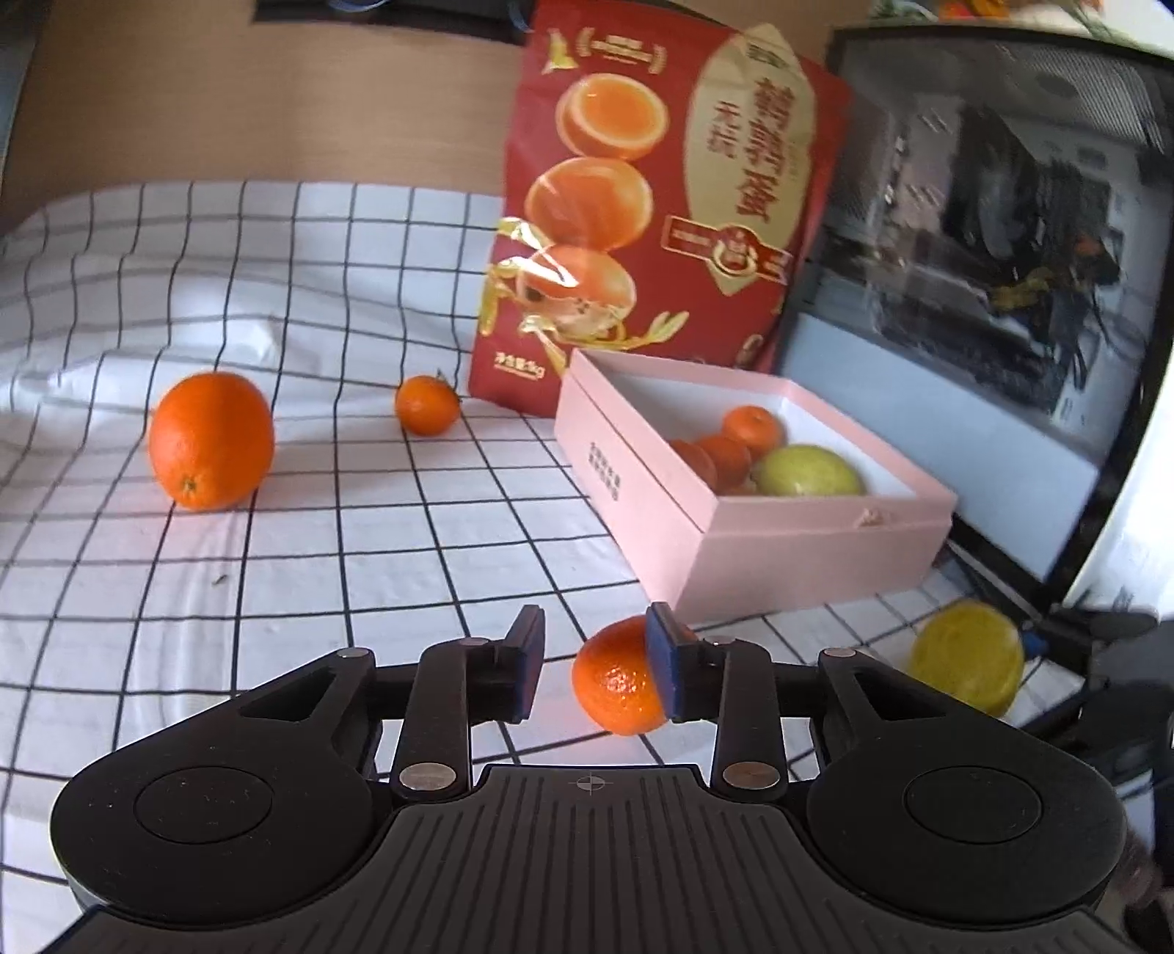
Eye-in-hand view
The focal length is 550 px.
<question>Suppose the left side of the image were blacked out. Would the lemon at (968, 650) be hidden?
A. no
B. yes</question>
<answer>A.</answer>
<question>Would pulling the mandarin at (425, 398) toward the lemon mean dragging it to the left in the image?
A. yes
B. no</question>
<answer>B.</answer>
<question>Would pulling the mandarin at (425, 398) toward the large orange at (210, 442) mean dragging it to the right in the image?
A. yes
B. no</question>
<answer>B.</answer>
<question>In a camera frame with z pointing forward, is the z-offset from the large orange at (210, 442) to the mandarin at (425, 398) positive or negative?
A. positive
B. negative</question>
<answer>A.</answer>
